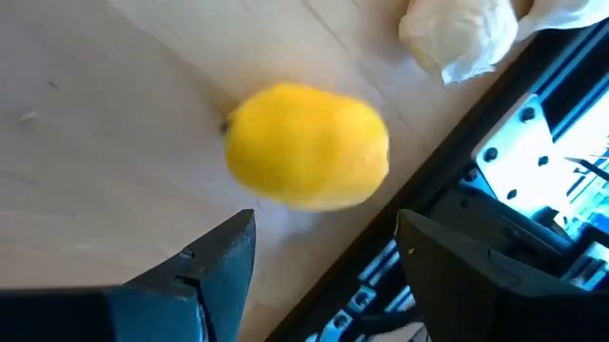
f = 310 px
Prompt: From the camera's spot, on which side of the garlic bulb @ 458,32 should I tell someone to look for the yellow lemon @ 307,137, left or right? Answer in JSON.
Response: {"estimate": "left"}

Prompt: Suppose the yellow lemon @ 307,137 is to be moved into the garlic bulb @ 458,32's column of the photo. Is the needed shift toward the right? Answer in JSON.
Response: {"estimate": "yes"}

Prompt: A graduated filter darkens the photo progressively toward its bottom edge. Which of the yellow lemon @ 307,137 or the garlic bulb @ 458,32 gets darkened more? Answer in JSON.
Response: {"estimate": "the yellow lemon"}

